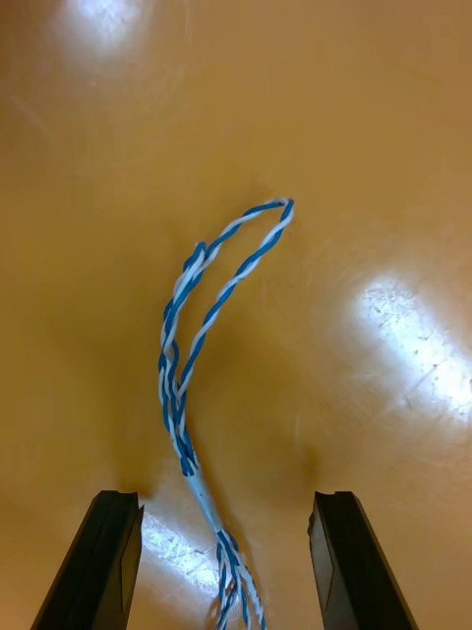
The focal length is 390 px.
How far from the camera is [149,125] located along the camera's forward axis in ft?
0.29

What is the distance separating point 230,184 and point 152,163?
0.061ft

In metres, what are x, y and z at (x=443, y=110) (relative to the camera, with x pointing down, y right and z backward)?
(-0.047, 0.050, -0.089)

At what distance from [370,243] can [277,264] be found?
2.3 cm

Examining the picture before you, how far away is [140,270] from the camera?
0.10 meters

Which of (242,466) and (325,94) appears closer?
(325,94)

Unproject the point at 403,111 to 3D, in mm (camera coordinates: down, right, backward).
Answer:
(-47, 41, -89)

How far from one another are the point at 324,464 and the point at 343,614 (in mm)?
39

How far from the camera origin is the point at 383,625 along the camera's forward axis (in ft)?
0.22

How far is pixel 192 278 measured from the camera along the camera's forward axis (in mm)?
96

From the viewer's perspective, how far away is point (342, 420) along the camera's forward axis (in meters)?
0.11

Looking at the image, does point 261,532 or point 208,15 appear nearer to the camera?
point 208,15

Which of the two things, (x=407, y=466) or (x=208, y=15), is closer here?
(x=208, y=15)

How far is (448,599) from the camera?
12.4 centimetres

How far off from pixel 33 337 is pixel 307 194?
7.8cm

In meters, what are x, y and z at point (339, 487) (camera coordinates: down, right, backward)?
(0.051, 0.033, -0.113)

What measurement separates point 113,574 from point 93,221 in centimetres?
7.8

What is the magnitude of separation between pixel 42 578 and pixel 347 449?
0.334 ft

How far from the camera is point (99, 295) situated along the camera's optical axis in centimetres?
9.8

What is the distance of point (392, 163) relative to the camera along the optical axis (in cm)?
9.1

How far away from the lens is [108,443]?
10.8 cm
